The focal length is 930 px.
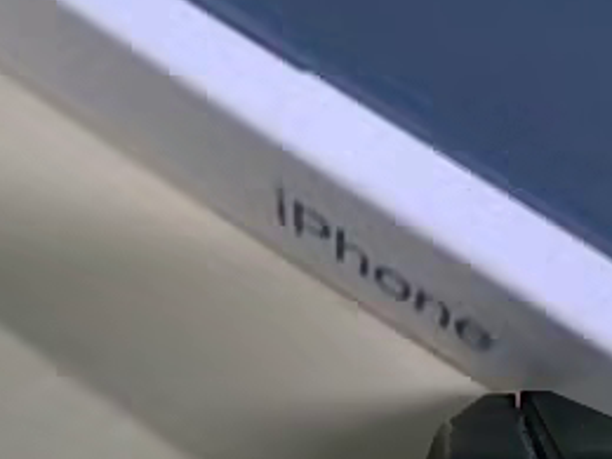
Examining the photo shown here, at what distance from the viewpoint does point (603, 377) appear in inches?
3.24

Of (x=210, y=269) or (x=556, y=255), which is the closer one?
(x=556, y=255)

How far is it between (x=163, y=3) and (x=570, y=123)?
42mm

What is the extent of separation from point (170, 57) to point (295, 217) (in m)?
0.020

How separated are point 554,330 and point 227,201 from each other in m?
0.043

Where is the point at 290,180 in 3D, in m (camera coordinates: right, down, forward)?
(-0.001, -0.005, 0.094)

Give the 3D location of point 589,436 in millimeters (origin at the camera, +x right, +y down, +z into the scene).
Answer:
(24, 17, 75)

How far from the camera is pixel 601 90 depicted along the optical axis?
0.310ft

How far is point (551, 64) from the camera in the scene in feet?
0.315

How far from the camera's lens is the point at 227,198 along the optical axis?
4.27 inches

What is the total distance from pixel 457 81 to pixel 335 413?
0.039 metres

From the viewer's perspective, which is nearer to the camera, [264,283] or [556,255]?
[556,255]

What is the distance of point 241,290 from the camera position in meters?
0.111

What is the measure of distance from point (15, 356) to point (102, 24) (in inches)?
1.47

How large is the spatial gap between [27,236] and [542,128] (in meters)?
0.061

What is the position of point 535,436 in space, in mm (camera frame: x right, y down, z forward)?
(20, 18, 76)

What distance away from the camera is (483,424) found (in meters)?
0.078

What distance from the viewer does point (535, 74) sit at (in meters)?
0.095

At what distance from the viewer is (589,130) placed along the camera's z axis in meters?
0.092

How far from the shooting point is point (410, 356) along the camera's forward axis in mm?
107
